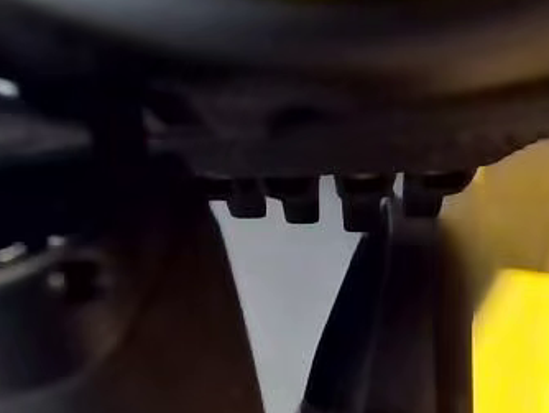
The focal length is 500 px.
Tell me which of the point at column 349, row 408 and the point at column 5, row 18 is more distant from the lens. The point at column 349, row 408
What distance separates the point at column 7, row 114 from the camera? 6.0 centimetres
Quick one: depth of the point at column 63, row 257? 5.2 centimetres
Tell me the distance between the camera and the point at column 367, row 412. 10.9 centimetres
